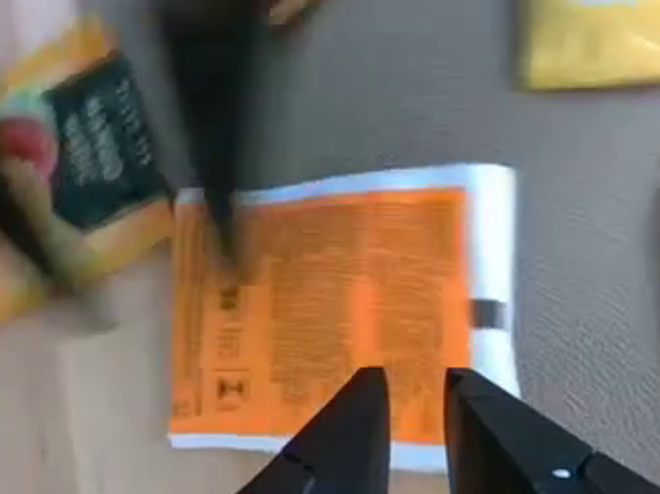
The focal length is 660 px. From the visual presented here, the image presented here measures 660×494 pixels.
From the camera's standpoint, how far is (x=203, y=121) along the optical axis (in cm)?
11.1

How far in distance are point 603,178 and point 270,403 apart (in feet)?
0.287

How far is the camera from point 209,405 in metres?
0.146

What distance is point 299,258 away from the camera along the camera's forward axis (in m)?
0.145

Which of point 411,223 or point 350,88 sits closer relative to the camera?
point 411,223

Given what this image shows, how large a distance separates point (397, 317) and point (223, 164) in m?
0.046

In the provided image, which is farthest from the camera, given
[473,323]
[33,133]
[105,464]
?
[33,133]

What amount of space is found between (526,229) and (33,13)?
0.144m

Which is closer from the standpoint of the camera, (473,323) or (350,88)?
(473,323)

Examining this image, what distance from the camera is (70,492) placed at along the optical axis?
0.159m

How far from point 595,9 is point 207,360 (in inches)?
4.61

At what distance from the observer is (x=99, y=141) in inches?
6.82

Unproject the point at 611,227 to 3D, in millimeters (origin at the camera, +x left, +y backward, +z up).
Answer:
(-61, -142, 4)

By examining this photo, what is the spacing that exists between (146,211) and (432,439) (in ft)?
0.293

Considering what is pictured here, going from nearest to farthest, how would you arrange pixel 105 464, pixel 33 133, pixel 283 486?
pixel 283 486 < pixel 105 464 < pixel 33 133

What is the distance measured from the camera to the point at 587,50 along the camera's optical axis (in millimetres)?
148

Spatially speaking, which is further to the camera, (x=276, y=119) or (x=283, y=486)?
(x=276, y=119)

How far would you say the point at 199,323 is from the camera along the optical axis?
153 mm

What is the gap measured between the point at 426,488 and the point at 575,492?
0.268ft

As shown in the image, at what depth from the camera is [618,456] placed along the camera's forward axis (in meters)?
0.133

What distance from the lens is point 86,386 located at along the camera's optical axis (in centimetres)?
16.4

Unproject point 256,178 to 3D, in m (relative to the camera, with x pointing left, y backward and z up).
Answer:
(0.018, -0.164, 0.016)

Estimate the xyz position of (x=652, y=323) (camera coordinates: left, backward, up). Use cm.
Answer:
(-6.8, -13.6, -1.6)
